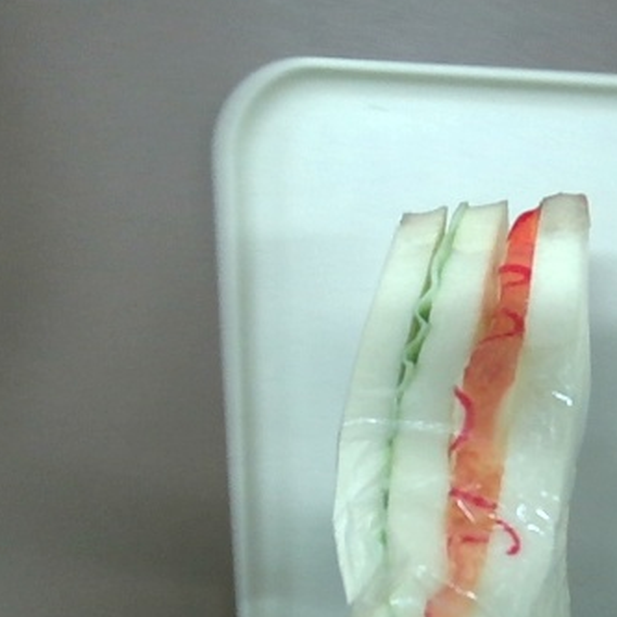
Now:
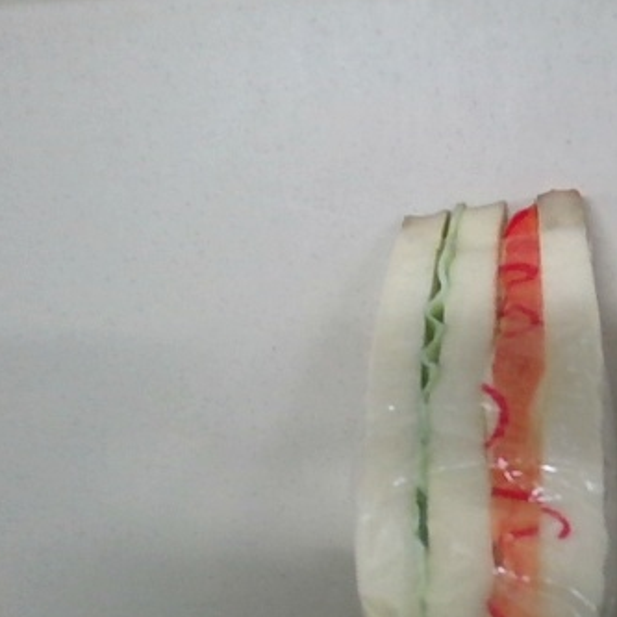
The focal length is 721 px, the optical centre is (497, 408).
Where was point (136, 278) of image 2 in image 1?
hidden
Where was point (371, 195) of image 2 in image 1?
out of view
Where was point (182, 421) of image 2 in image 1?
hidden
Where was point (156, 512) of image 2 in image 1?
hidden
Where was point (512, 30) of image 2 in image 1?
out of view
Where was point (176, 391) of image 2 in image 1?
hidden
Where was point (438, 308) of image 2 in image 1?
moved
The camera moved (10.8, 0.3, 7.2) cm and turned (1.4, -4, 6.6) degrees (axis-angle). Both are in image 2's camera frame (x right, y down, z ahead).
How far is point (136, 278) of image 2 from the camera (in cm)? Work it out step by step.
Match in image 1: hidden, so can't triangulate
Estimated depth: about 19.8 cm
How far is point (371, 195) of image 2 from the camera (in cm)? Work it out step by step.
Match in image 1: out of view, so can't triangulate
Estimated depth: about 18.6 cm
